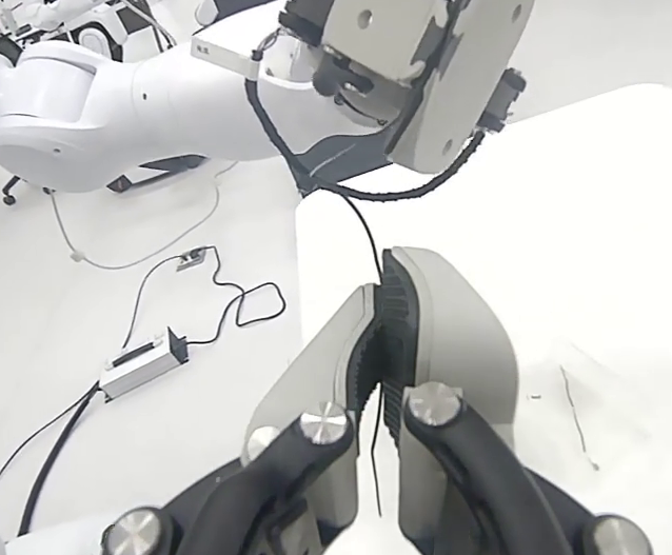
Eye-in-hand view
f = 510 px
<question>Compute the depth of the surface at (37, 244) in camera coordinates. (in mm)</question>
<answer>About 2726 millimeters from the camera.</answer>
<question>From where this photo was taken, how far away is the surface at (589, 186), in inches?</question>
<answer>It's roughly 24 inches from the lens.</answer>
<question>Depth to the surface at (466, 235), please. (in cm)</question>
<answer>I'd say 61 centimeters.</answer>
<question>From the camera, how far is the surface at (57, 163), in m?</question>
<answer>Looks like 0.35 meters.</answer>
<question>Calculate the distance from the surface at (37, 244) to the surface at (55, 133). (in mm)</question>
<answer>About 2783 millimeters apart.</answer>
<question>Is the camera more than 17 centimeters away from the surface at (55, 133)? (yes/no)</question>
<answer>yes</answer>
